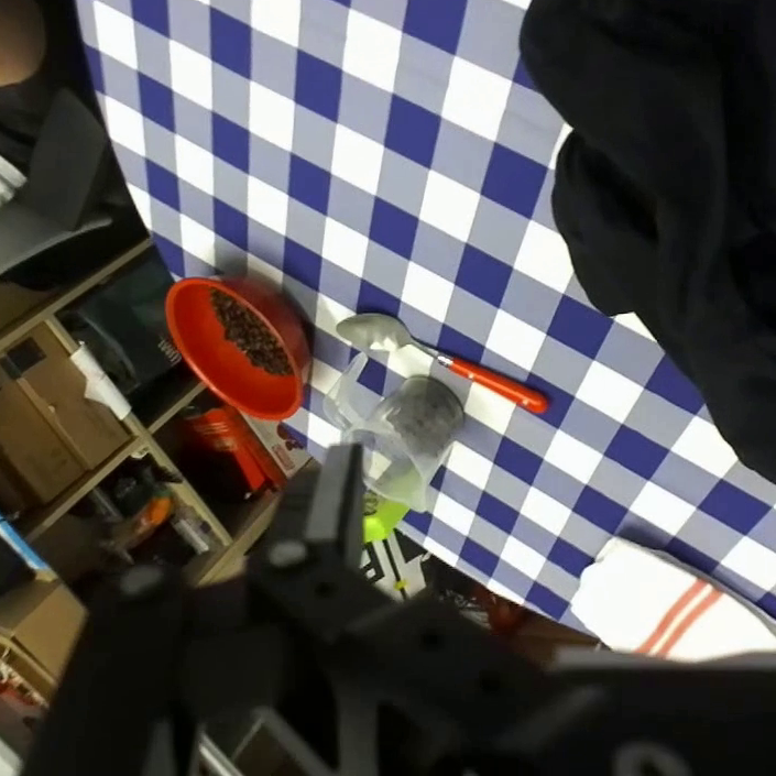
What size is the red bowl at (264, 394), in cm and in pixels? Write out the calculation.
True size ≈ 15.5 cm
Opposite edges: (197, 278), (295, 411)
Apparent size = √((295 − 197)² + (411 − 278)²) = 165 px
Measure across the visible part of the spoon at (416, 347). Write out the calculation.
True size ≈ 18.4 cm
Opposite edges: (342, 320), (543, 394)
Apparent size = √((543 − 342)² + (394 − 320)²) = 214 px
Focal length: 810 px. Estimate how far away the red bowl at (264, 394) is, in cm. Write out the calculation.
Distance = focal length × true size / apparent size = 810 × 15.5 / 165 = 76.1 cm
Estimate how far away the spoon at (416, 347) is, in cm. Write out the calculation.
Distance = focal length × true size / apparent size = 810 × 18.4 / 214 = 69.6 cm
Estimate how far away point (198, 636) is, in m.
0.104
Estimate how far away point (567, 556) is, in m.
0.764
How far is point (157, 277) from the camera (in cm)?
185.2
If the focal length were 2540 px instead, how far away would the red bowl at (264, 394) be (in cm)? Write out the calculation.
Distance = focal length × true size / apparent size = 2540 × 15.5 / 165 = 238.6 cm
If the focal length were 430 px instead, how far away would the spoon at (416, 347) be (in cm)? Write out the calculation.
Distance = focal length × true size / apparent size = 430 × 18.4 / 214 = 37.0 cm
